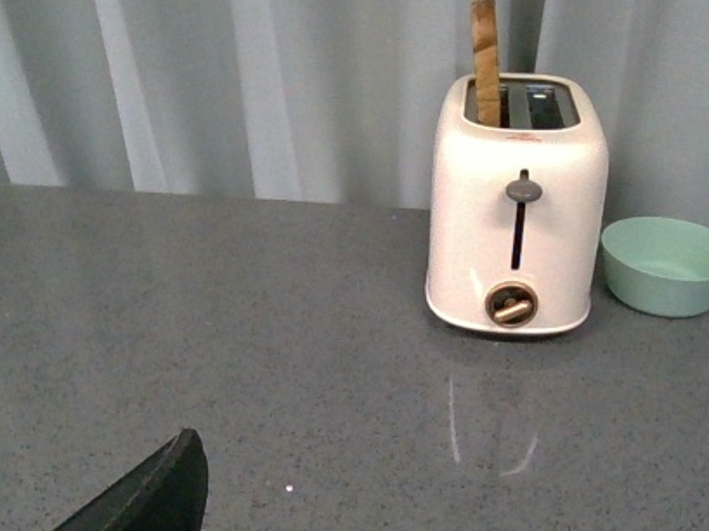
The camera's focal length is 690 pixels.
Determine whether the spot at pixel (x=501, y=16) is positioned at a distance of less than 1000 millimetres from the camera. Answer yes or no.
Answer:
yes
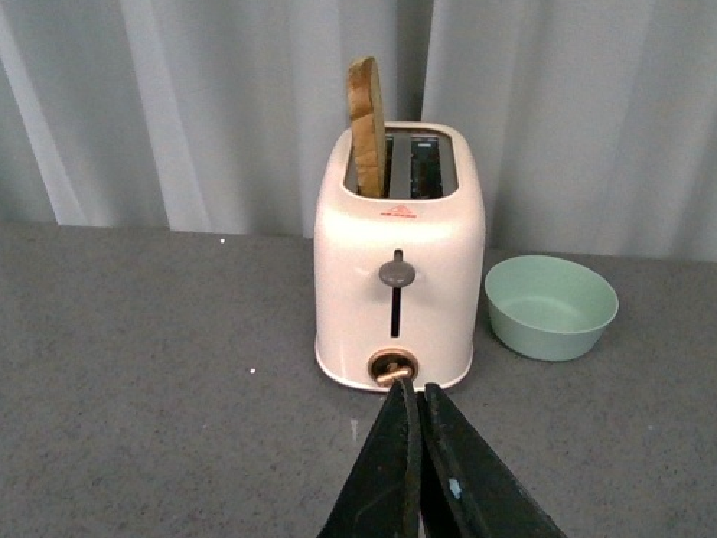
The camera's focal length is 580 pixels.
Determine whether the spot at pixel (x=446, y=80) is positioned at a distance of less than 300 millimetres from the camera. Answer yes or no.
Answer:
no
